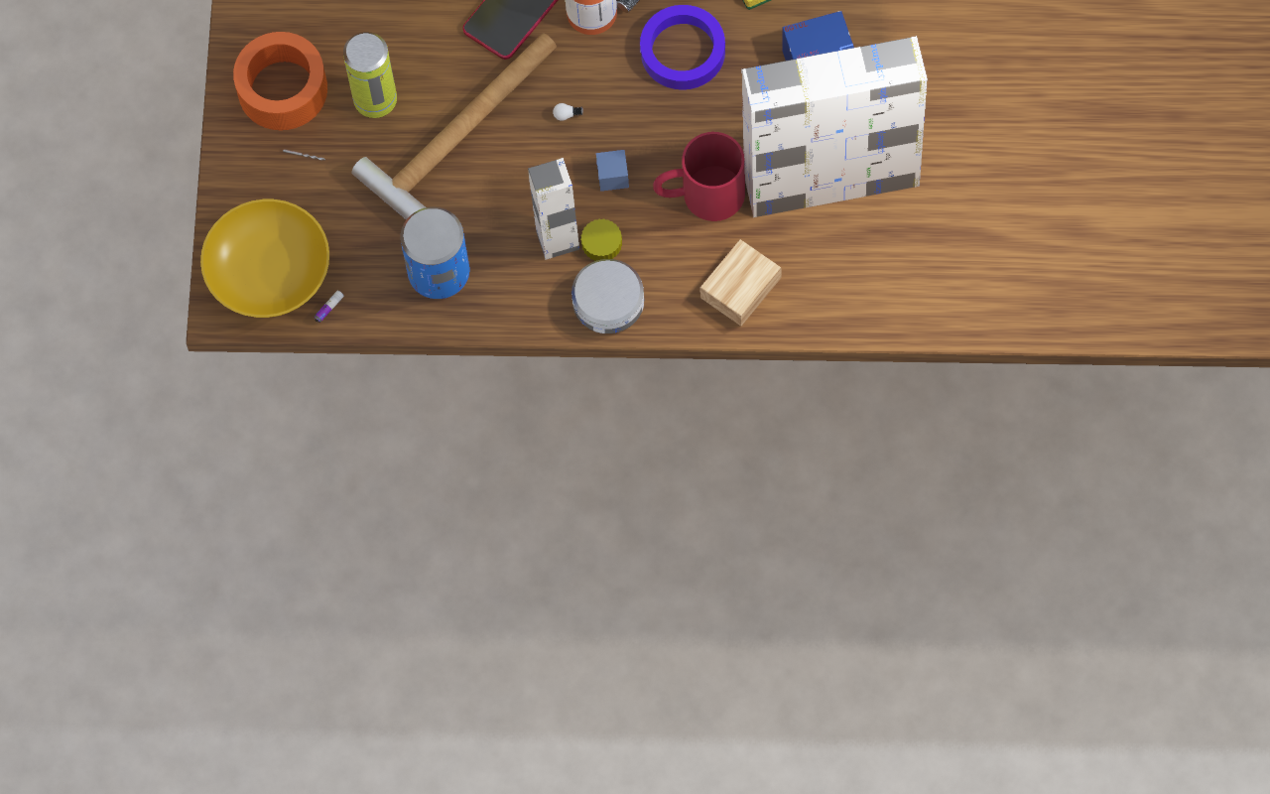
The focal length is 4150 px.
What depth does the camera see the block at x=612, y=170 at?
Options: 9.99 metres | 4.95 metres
4.95 metres

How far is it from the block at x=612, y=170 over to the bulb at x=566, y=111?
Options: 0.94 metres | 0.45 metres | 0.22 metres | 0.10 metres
0.10 metres

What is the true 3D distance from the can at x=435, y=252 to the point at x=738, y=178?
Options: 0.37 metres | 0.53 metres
0.37 metres

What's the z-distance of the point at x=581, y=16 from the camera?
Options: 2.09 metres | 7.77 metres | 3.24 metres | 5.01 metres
5.01 metres

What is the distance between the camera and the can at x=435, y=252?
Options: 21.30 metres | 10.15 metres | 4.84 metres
4.84 metres

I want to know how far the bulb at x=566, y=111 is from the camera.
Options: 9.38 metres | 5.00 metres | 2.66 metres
5.00 metres

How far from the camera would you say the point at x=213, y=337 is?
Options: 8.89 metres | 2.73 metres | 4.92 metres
4.92 metres

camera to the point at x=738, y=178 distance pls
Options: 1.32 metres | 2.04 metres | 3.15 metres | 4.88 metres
4.88 metres

